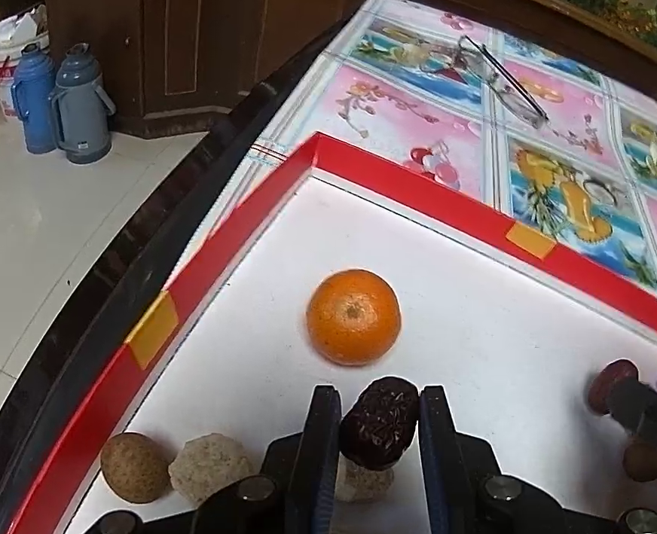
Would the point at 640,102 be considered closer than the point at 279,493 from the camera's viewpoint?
No

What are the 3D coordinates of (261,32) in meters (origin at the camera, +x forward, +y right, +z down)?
(1.188, -0.203, -0.661)

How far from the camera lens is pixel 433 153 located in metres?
0.30

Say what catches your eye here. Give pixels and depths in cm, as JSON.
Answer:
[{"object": "orange", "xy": [354, 316], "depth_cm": 15.6}, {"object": "dark red date", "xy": [378, 422], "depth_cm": 11.2}]

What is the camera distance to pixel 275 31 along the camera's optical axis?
1.18 m

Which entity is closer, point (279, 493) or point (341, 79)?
point (279, 493)

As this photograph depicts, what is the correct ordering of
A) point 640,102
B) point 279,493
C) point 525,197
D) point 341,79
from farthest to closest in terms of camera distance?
point 640,102 > point 341,79 > point 525,197 > point 279,493

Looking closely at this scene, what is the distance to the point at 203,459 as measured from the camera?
0.387ft

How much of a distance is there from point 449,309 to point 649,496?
13.1 cm

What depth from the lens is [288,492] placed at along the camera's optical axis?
81 mm

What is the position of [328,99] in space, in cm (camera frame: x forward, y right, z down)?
(29.9, -0.2, -11.2)

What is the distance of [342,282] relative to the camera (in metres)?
0.16

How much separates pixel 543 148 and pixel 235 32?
1.13 m

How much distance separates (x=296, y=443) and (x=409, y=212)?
0.16 metres

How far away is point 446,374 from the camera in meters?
0.18

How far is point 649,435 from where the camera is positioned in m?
0.12

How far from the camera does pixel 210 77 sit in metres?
1.32

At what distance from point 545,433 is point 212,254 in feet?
0.50
